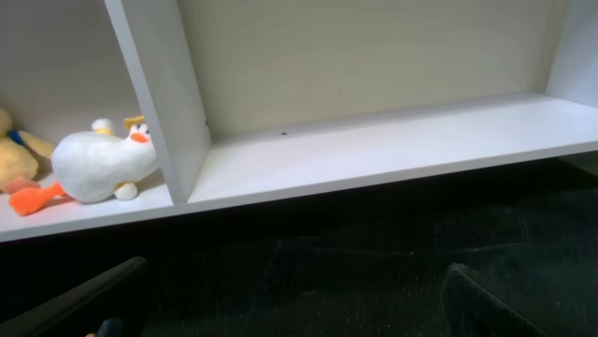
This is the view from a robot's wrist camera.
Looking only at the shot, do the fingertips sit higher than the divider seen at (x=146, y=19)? no
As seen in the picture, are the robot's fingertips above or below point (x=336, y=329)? above
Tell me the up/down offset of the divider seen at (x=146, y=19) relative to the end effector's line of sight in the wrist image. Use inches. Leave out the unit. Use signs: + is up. 2.6
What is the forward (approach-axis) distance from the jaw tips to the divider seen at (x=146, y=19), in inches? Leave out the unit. 8.6
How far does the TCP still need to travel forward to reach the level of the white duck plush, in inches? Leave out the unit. 7.5
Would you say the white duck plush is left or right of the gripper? left
